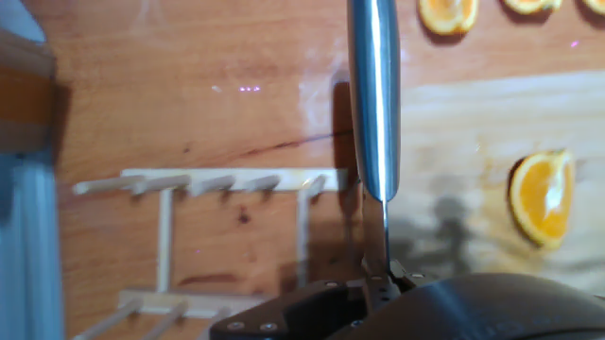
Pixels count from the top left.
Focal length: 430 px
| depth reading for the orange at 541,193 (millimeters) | 344 |
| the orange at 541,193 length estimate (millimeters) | 76 |
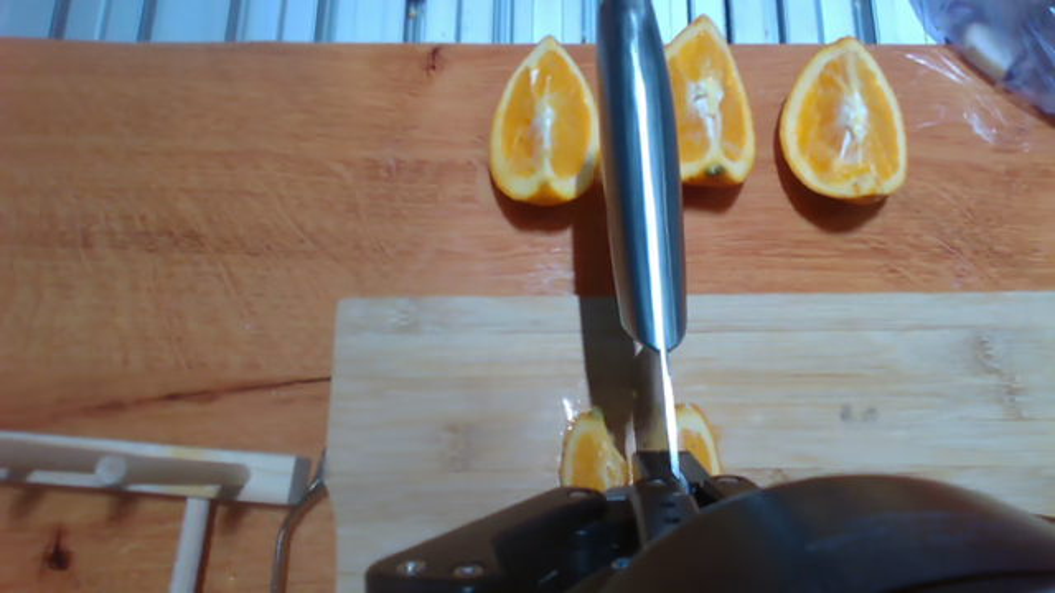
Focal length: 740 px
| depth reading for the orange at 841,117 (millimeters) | 327 |
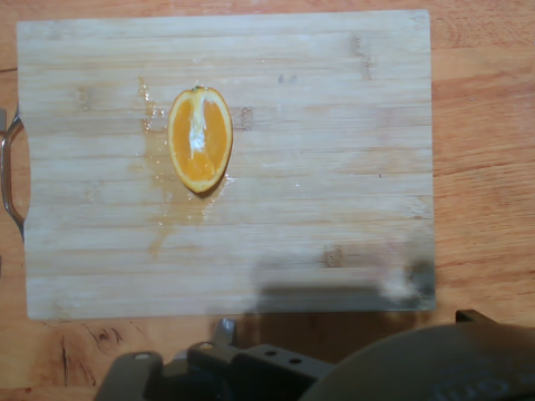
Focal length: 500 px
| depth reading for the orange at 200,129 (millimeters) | 374 |
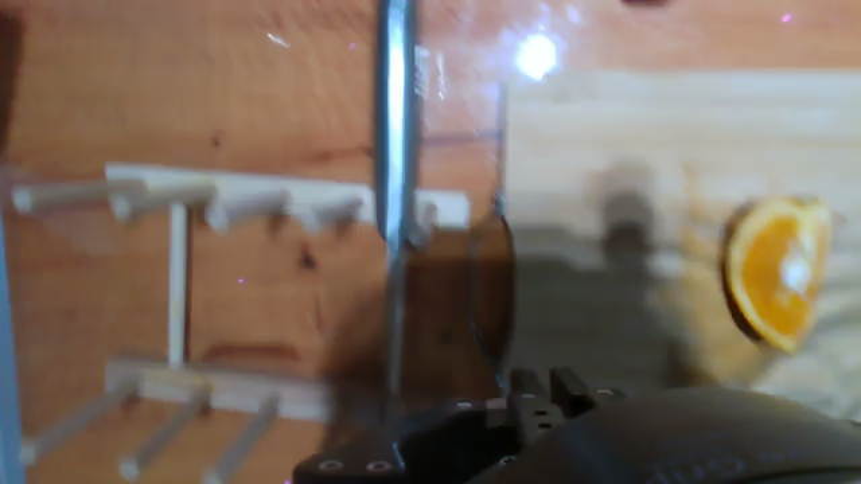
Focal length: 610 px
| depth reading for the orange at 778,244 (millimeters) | 309 |
